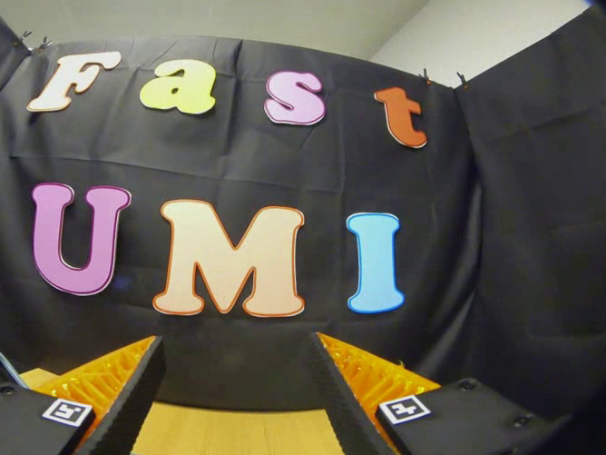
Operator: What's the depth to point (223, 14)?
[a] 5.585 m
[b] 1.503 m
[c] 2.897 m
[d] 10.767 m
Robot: b
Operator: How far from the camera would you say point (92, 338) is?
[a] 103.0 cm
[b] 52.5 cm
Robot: b
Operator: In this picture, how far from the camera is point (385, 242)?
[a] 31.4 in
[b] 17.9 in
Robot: a
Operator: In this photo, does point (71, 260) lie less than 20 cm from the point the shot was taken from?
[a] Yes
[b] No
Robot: b
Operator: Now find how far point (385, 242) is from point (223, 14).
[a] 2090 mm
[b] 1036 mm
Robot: a
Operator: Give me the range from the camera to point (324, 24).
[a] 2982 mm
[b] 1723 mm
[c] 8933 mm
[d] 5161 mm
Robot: b
